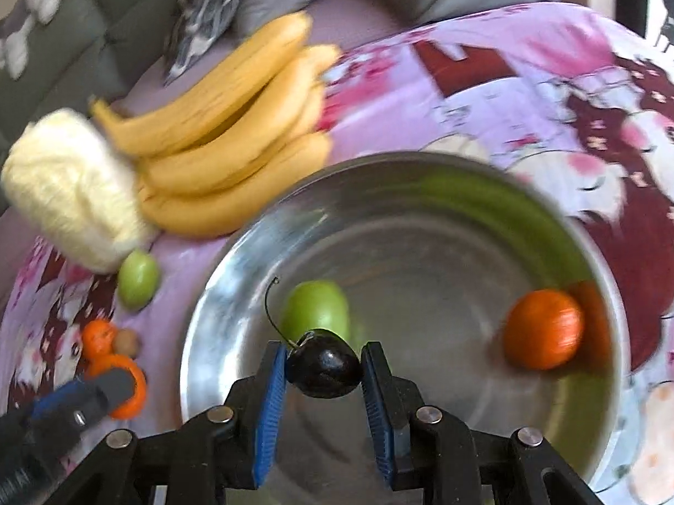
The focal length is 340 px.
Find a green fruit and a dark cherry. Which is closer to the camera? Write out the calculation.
Green fruit: pixel (316, 309), depth ≈ 16.6 cm
Dark cherry: pixel (325, 364), depth ≈ 11.1 cm
Comparison: 11.1 < 16.6
Closer to the camera: dark cherry
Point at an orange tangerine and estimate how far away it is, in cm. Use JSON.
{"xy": [542, 329], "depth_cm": 11.9}
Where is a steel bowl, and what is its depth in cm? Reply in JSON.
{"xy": [424, 226], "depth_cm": 19.7}
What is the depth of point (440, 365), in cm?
16.0
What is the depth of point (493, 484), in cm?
6.5
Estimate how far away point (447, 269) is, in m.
0.182
